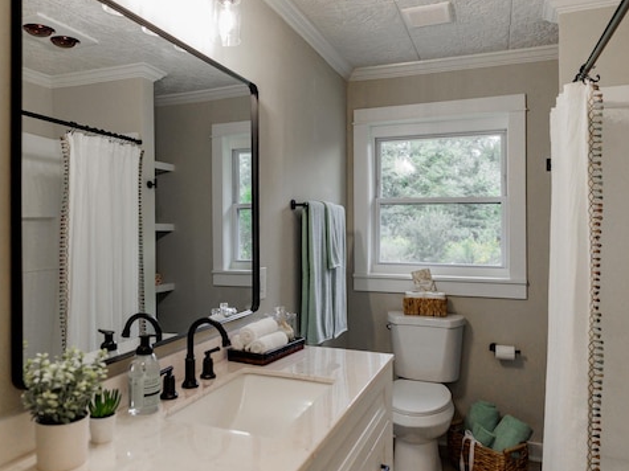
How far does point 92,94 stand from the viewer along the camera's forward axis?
4.01 feet

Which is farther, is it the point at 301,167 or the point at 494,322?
the point at 494,322

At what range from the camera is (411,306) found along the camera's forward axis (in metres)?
3.11

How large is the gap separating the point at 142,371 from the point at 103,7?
93 centimetres

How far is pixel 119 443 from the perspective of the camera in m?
1.05

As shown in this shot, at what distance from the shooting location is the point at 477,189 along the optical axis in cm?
326

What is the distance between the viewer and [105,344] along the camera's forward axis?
1258mm

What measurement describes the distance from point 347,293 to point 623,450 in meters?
1.65

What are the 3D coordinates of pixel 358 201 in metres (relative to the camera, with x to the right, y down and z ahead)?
(0.29, -0.22, 3.35)

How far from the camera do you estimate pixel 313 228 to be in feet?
8.06

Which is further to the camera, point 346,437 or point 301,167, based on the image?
point 301,167

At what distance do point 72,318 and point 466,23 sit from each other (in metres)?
2.37

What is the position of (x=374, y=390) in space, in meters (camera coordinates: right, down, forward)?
(0.19, 0.49, 1.60)

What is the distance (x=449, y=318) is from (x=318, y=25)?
1.83 m

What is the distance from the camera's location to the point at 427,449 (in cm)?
265

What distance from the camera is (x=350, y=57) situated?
308 cm

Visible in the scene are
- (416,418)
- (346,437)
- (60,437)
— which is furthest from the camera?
(416,418)

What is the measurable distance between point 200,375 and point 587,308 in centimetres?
129

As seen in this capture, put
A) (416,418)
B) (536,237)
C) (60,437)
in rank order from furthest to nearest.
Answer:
1. (536,237)
2. (416,418)
3. (60,437)

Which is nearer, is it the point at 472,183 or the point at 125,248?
the point at 125,248

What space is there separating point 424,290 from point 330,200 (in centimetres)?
82

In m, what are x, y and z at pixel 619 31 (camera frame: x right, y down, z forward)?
(1.38, -0.93, 2.36)

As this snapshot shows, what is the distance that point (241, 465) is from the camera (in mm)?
959
